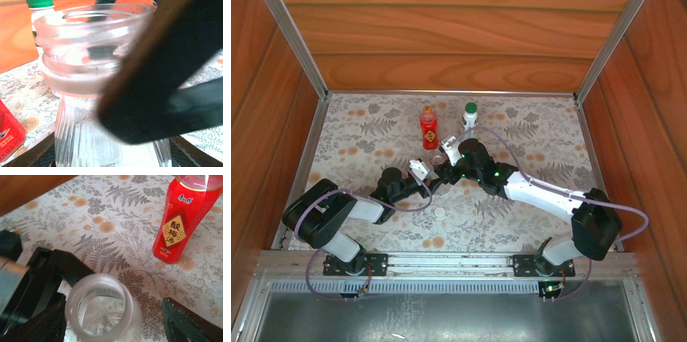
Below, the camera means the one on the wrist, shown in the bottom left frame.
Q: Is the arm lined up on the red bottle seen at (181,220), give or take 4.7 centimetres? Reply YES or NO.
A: NO.
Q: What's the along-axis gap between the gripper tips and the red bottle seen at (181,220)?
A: 13.0 centimetres.
